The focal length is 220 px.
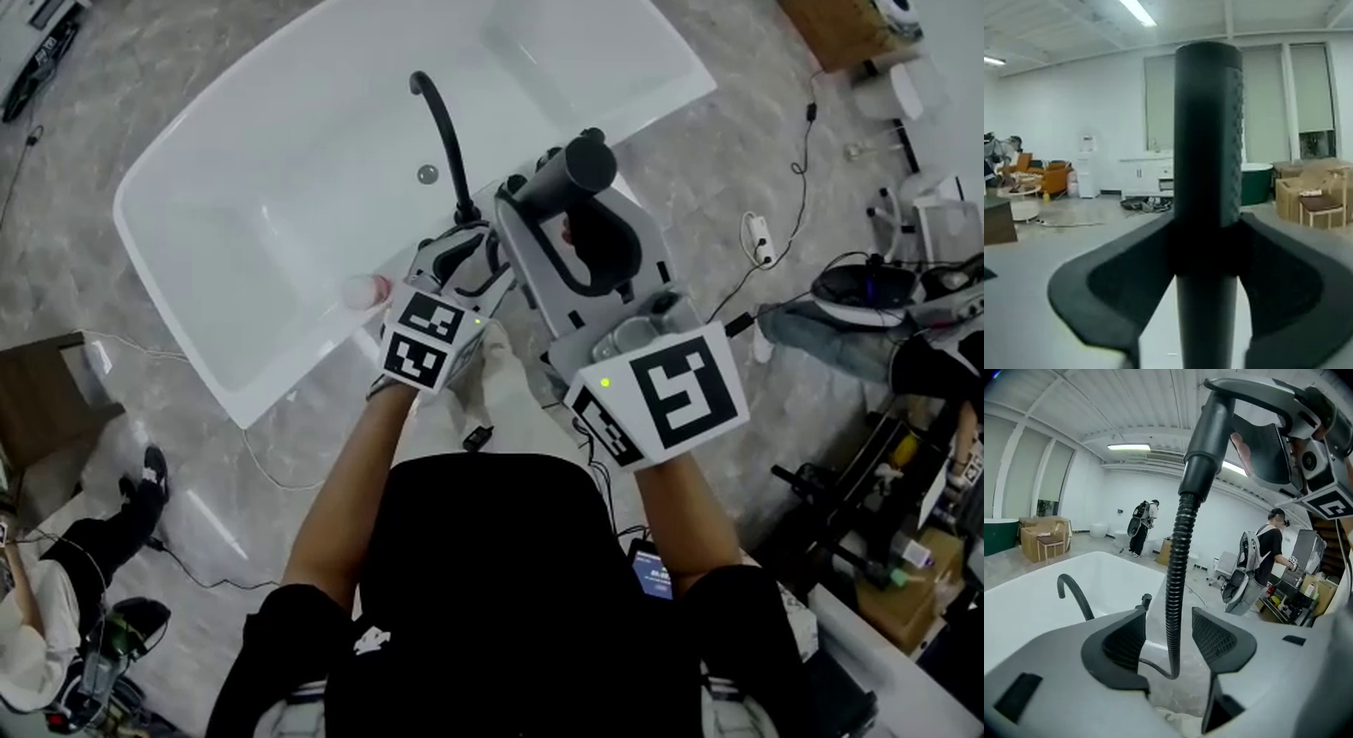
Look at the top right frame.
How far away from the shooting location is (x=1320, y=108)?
3111 mm

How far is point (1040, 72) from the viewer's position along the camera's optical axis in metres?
4.49

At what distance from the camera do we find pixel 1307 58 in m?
2.90

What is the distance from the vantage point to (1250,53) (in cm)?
319.2

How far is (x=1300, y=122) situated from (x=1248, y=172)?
4.929 ft

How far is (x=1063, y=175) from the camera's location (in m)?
4.53

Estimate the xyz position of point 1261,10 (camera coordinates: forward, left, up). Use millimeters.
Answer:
(2368, -1357, 2586)

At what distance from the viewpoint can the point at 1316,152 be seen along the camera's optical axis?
3.40 m

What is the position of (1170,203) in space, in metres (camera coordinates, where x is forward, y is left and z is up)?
(3.588, -0.031, -0.307)

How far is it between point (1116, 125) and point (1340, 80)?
4.35 metres

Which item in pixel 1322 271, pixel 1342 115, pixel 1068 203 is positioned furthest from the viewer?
pixel 1068 203

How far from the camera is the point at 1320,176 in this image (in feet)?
6.96

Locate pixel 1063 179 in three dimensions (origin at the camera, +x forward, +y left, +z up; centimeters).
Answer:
(453.2, 217.1, 1.9)

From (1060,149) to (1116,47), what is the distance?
8.301 ft

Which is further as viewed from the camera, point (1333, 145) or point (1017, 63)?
point (1017, 63)

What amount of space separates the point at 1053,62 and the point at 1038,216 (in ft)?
10.48

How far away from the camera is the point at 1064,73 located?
428.9 cm

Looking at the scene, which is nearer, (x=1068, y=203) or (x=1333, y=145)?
(x=1333, y=145)

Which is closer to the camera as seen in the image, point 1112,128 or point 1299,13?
point 1299,13

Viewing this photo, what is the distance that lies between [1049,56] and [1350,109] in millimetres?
6290

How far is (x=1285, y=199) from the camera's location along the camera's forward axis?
2.29m

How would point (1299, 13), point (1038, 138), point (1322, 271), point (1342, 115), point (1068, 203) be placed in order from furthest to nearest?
1. point (1038, 138)
2. point (1068, 203)
3. point (1342, 115)
4. point (1299, 13)
5. point (1322, 271)

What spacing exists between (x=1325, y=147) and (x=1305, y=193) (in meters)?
2.06
